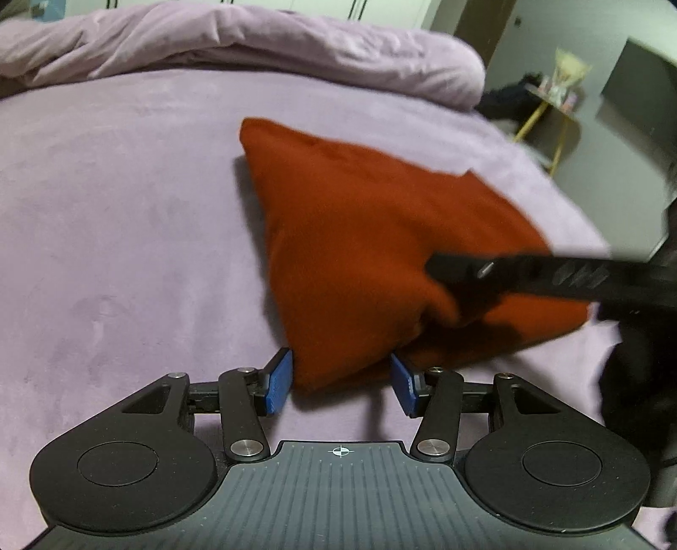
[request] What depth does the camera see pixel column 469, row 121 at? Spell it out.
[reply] Six hundred eighty-nine millimetres
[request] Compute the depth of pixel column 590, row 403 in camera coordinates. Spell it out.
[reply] One hundred ninety-six millimetres
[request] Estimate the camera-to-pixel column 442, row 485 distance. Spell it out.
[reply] Forty-nine millimetres
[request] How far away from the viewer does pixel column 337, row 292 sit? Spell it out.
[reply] One hundred fifty-five millimetres
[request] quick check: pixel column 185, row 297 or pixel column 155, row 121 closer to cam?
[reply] Pixel column 185, row 297
